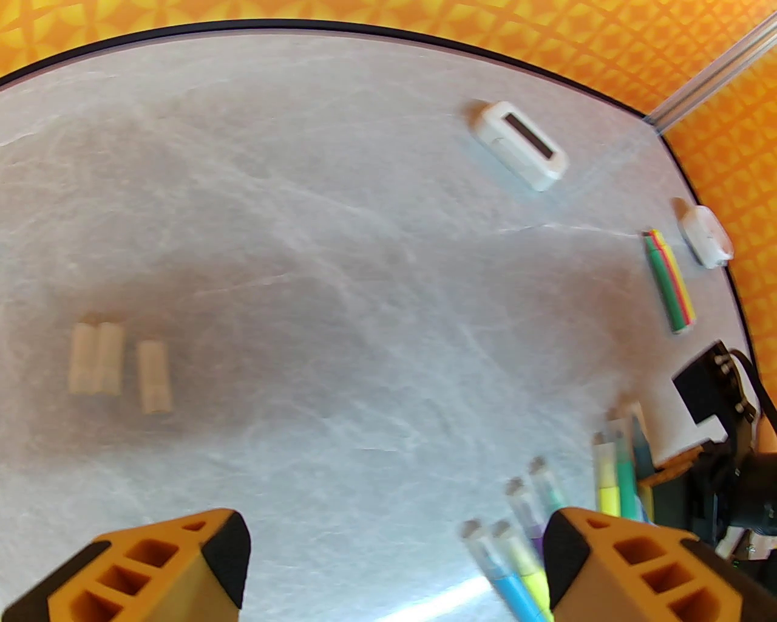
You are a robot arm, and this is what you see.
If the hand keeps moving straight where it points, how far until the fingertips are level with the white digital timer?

288 mm

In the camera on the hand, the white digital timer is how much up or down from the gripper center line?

93 mm up

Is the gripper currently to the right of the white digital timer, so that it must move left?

no

